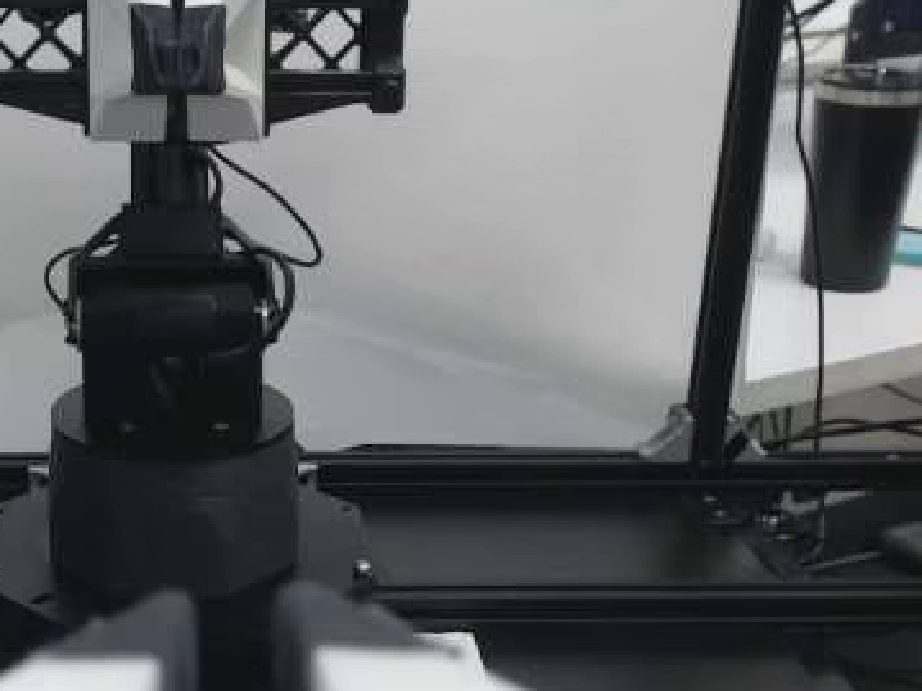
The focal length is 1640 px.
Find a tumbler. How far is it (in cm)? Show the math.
Position in the image: (869, 168)
Edge pixels: (845, 294), (877, 63)
Apparent span = √((877 − 845)² + (294 − 63)²) = 233 px
Real span ≈ 16.6 cm
Depth = focal length × real span ÷ apparent span = 1640 × 16.6 ÷ 233 = 116.8 cm
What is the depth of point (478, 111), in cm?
91.5
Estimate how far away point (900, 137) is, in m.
1.158
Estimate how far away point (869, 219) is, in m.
1.189
